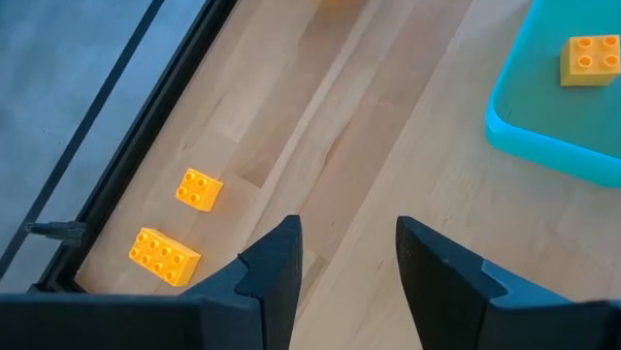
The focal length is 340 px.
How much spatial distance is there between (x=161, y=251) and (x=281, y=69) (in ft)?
0.716

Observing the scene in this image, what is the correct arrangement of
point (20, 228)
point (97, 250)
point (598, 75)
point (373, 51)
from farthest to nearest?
point (20, 228)
point (97, 250)
point (373, 51)
point (598, 75)

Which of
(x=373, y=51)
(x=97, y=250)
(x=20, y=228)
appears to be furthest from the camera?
(x=20, y=228)

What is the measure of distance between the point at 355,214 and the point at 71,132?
67.12 inches

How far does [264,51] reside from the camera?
0.366m

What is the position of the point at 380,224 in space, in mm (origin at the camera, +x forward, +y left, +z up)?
(289, -61, -43)

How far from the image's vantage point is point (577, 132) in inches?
10.22

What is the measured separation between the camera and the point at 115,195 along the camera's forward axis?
0.368 metres

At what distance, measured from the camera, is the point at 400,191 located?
0.951 ft

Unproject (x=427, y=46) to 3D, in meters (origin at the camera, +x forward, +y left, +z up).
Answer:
(0.314, -0.111, 0.122)

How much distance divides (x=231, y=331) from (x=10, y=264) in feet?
6.380

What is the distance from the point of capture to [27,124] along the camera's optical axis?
64.41 inches

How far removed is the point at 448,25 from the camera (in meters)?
0.314

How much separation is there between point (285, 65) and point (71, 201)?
1.512 m

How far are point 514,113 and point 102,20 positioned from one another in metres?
1.946

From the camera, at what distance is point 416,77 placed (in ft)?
1.018

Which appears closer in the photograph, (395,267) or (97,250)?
(395,267)

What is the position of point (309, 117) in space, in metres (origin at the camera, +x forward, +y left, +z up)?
(0.332, 0.000, 0.057)

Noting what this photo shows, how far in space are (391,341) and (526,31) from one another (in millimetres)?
289

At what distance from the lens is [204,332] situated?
0.132 feet

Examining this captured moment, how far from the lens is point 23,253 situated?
4.776 feet

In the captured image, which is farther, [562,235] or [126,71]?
[126,71]

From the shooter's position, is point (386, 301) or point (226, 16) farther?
point (226, 16)
